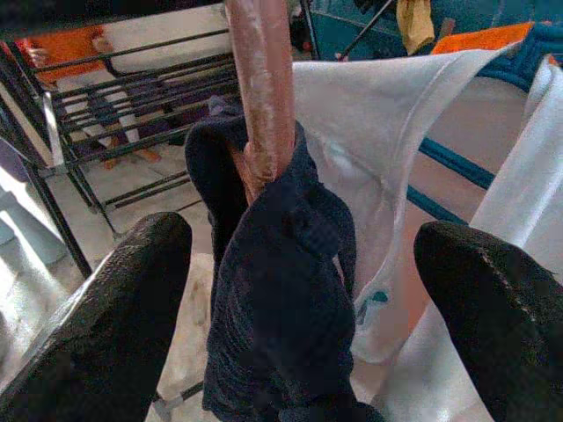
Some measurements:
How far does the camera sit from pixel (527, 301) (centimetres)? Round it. 6 cm
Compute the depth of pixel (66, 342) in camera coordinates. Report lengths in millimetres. 56 mm
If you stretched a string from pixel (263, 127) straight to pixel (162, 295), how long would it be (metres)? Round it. 0.04 m
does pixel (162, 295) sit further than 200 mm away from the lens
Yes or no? no
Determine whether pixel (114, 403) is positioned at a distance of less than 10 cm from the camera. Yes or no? yes
